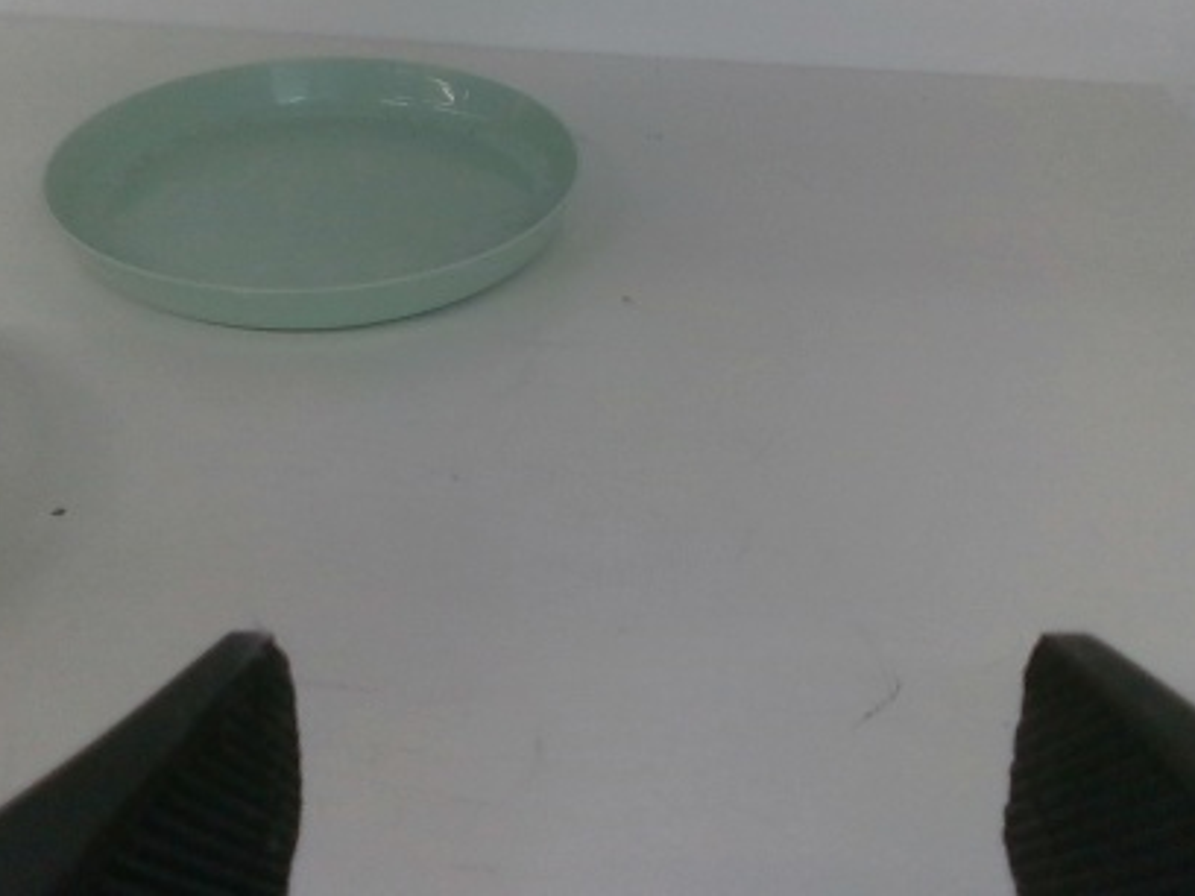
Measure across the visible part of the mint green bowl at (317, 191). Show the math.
Physical size ≈ 17.5 cm
Edges: (48, 193), (563, 193)
Size in pixels = 563 - 48 = 515 px
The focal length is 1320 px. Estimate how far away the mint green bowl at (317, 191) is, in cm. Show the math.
Distance = focal length · physical size / size in pixels = 1320 · 17.5 / 515 = 44.9 cm
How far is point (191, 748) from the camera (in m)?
0.092
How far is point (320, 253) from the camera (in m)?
0.451
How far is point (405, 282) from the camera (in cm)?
40.7
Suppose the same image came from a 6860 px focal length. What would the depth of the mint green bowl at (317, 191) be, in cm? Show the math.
Distance = focal length · physical size / size in pixels = 6860 · 17.5 / 515 = 233.1 cm
